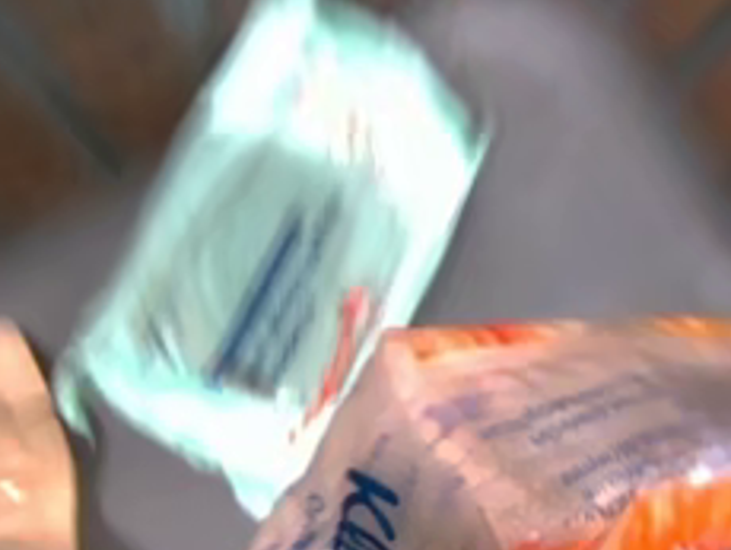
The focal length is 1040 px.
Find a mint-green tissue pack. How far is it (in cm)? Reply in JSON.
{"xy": [319, 173], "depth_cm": 26.1}
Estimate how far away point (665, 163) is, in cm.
30.7
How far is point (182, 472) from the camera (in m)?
0.281
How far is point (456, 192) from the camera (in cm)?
28.2
